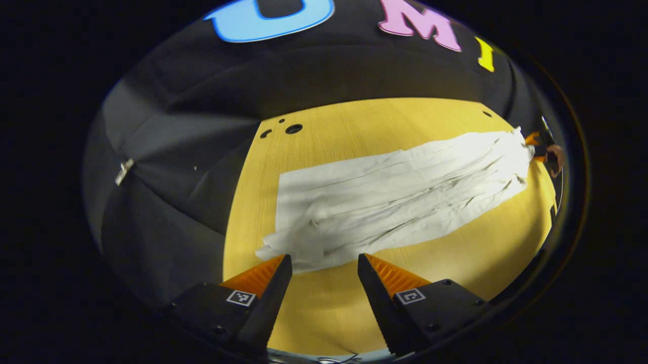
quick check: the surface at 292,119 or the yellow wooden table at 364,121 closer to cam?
Weighing the surface at 292,119 against the yellow wooden table at 364,121 for camera distance, the nearer is the yellow wooden table at 364,121.
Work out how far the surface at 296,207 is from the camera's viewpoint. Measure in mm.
The camera is separated from the surface at 296,207 by 264 millimetres.
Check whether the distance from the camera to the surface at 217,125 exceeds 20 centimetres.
Yes
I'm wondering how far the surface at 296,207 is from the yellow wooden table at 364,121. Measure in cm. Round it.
The 3D distance between the yellow wooden table at 364,121 and the surface at 296,207 comes to 32 centimetres.
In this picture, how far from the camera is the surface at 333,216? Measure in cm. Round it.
Along the camera's viewing axis, the surface at 333,216 is 24 centimetres out.
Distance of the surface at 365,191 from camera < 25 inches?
Yes
